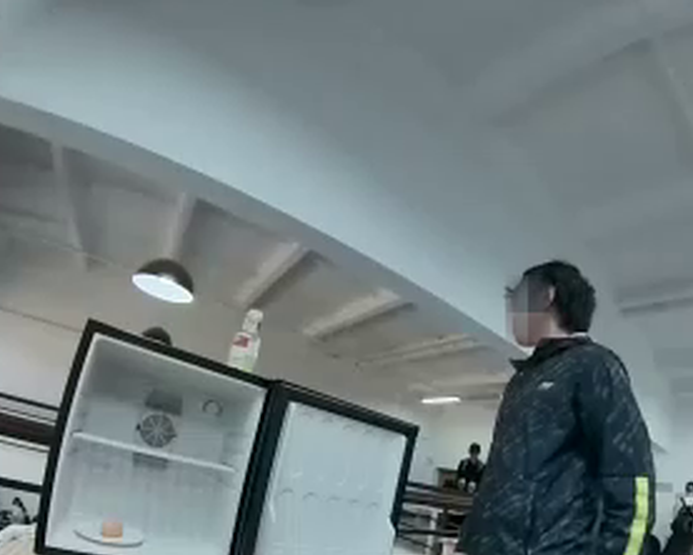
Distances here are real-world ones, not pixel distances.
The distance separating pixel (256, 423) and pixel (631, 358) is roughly 4.60 metres.
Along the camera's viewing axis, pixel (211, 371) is 0.81 metres out.
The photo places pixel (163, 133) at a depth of 1.80 metres.
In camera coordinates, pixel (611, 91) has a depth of 2.25 metres.
